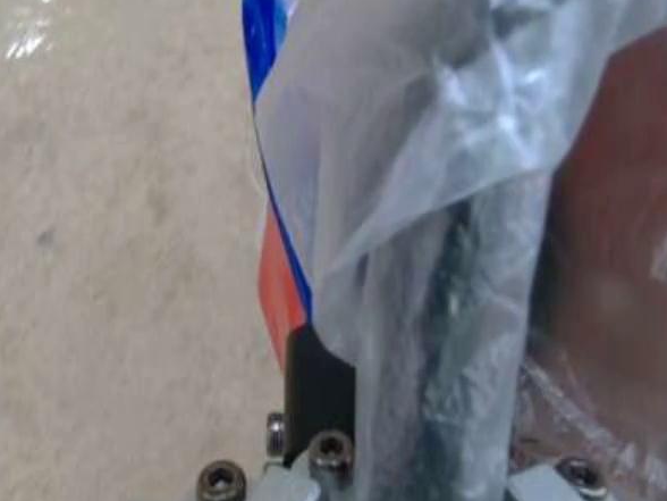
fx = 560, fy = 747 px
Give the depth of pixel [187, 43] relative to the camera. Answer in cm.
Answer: 44.7 cm
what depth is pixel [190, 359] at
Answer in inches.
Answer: 16.8 in
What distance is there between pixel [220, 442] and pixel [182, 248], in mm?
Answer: 118 mm
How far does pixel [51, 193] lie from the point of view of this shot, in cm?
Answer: 41.4 cm
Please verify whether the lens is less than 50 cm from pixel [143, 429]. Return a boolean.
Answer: true
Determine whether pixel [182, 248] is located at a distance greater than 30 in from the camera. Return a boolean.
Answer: false
